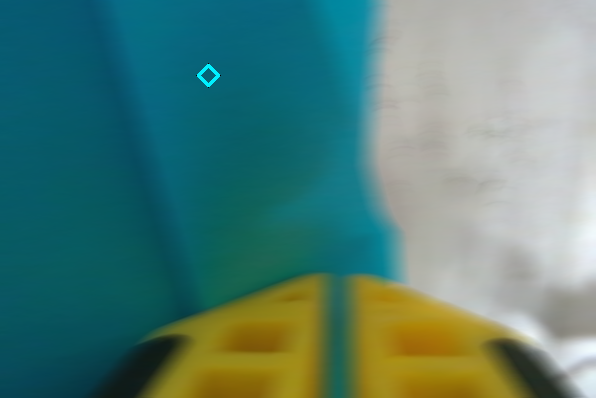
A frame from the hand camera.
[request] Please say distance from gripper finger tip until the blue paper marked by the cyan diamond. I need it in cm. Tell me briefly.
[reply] It measures 5.7 cm.
